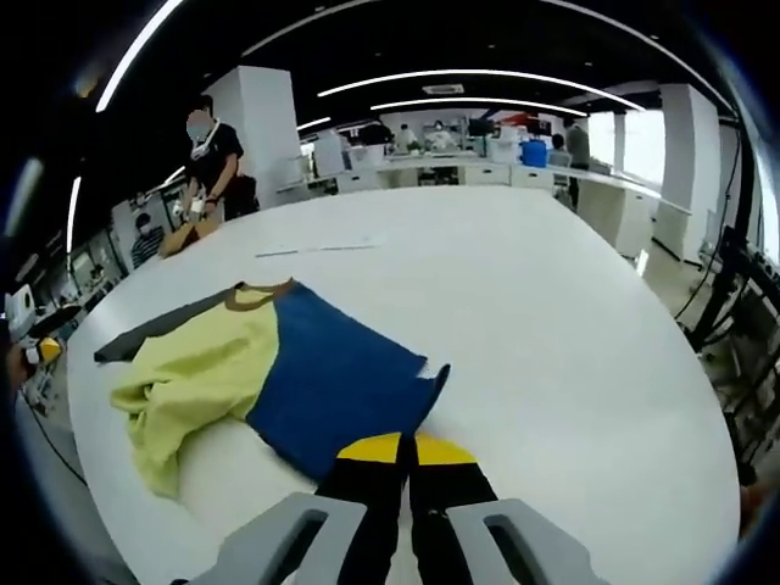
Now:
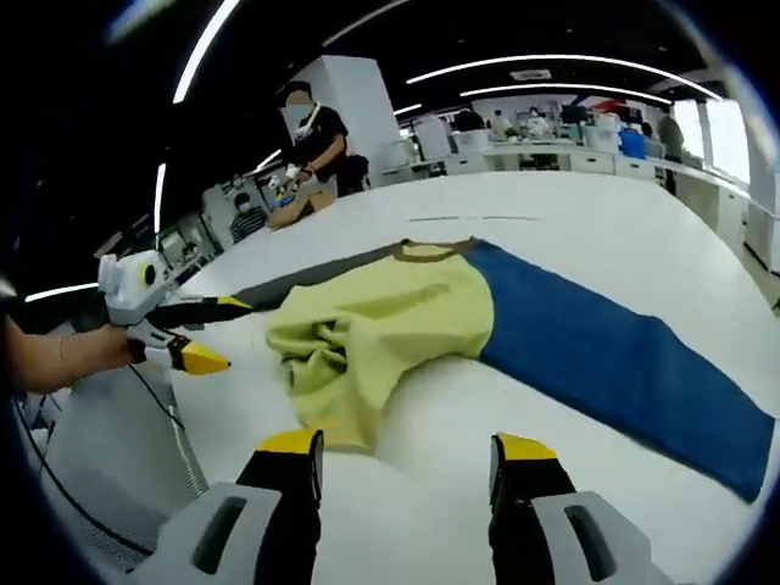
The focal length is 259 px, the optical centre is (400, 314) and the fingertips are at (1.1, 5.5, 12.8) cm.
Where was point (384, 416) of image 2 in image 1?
[176, 470]
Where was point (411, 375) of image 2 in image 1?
[197, 436]
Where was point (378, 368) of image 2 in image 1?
[162, 433]
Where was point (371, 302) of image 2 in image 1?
[184, 361]
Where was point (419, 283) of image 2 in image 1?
[226, 338]
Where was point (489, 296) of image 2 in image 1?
[274, 352]
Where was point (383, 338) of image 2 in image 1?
[166, 406]
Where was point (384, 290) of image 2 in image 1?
[198, 347]
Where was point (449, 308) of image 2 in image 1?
[236, 368]
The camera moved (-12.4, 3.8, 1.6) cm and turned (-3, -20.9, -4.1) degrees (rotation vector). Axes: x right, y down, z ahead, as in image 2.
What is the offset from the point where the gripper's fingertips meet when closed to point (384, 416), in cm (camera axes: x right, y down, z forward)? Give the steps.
In image 1: (176, 470)
Lens distortion: too large to triangulate
Estimated depth ≈ 18.3 cm
Right of the camera ≈ -1.2 cm
Down from the camera ≈ 7.6 cm
Offset = (right, down, depth) - fingertips = (-1.2, 7.6, 18.3) - (1.1, 5.5, 12.8) = (-2.3, 2.1, 5.5) cm
Between the fingers? no
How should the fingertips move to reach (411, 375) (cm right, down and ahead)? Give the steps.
In image 1: (197, 436)
Lens distortion: too large to triangulate
Estimated depth ≈ 20.5 cm
Right of the camera ≈ 0.9 cm
Down from the camera ≈ 5.0 cm
Offset = (right, down, depth) - fingertips = (0.9, 5.0, 20.5) - (1.1, 5.5, 12.8) = (-0.2, -0.5, 7.7) cm
Between the fingers? no
